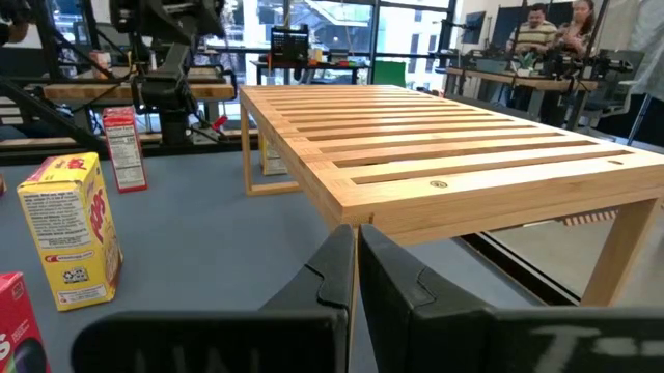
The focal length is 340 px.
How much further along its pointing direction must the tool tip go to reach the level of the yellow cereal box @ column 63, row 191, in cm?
14.5
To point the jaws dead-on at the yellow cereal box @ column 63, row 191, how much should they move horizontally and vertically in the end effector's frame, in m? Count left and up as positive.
[0.217, -0.041]
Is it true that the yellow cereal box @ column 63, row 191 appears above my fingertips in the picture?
yes
